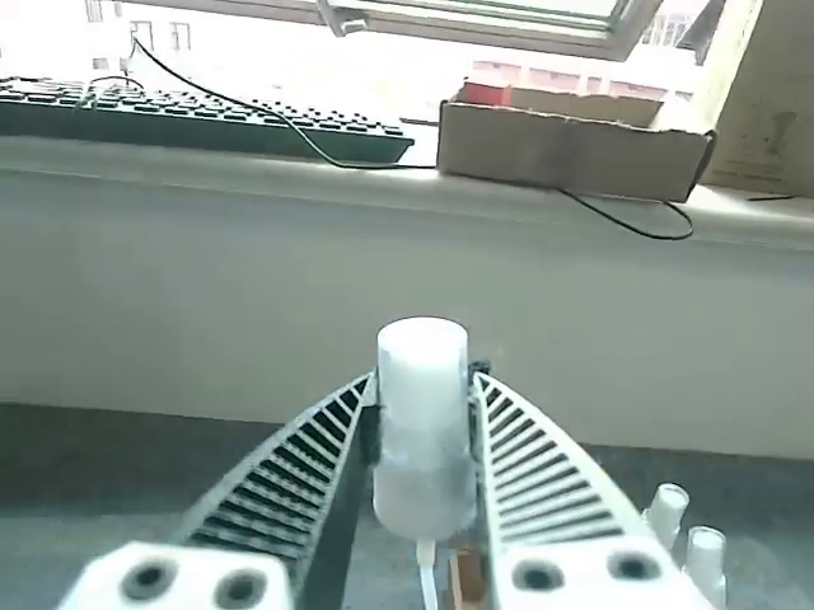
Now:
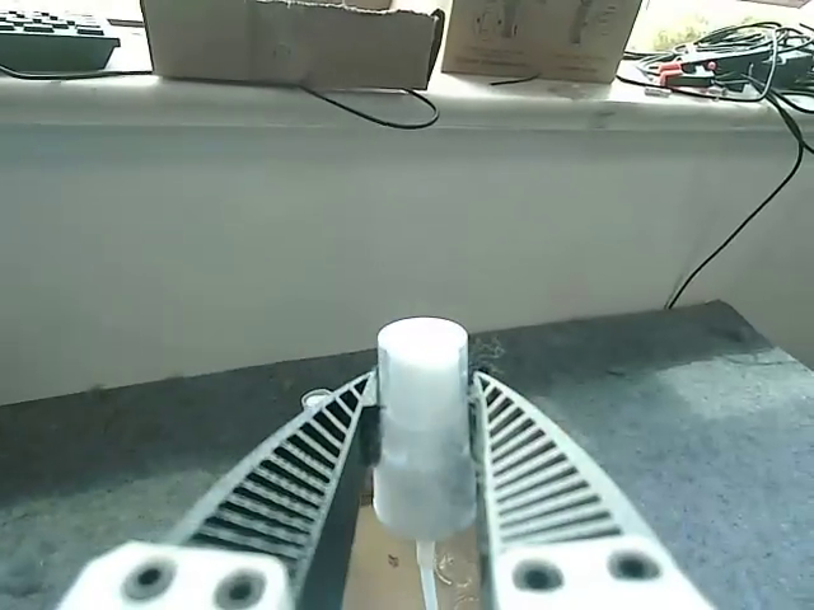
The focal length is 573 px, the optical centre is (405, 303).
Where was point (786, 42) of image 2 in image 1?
out of view
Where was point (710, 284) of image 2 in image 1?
out of view
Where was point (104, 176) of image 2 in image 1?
[376, 246]
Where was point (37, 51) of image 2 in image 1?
[353, 146]
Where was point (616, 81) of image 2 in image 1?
out of view
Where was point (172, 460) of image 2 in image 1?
hidden
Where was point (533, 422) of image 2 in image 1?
on the gripper
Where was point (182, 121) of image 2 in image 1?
[451, 210]
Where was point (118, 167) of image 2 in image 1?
[389, 240]
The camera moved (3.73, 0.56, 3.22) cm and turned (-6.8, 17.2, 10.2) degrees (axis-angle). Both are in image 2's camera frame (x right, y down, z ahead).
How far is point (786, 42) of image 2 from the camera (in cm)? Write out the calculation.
Match in image 1: out of view, so can't triangulate
Depth: about 59.8 cm
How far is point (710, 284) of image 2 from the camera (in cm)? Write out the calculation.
Match in image 1: out of view, so can't triangulate
Depth: about 76.7 cm
